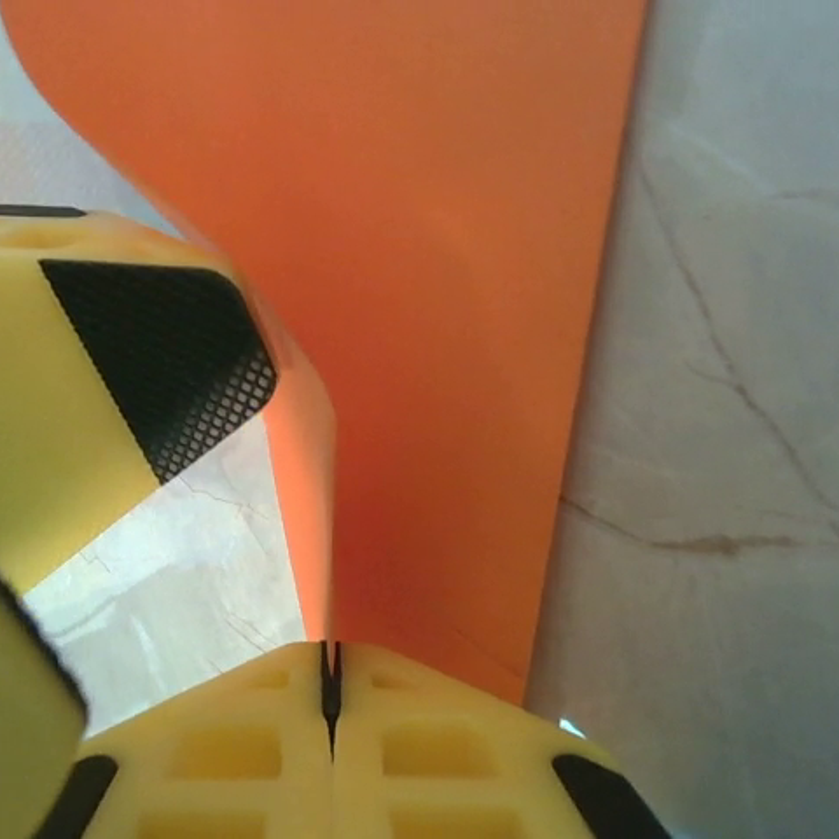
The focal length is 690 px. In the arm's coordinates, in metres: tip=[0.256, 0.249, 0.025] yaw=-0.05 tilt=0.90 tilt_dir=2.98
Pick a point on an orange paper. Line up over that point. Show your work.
Orange paper: pixel (453, 263)
Going straight down, the gripper lands at: (420, 630)
Offset right in the image ≈ 0.009 m
Offset up in the image ≈ 0.056 m
Image right, in the arm's axes = (cos(yaw), sin(yaw)) = (cos(-0.05), sin(-0.05)) = (0.999, -0.050)
Image up, in the arm's axes = (-sin(yaw), cos(yaw)) = (0.050, 0.999)
Move = offset right × image right + offset up × image up = 0.009 × (0.999, -0.050) + 0.056 × (0.050, 0.999) = (0.012, 0.055) m
New position = tip + move = (0.256, 0.249) + (0.012, 0.055) = (0.268, 0.304) m
Distance to move = √(0.012² + 0.055²) = 0.056 m
Lined up already (within 0.02 m)? 0.056 ≥ 0.02, so no
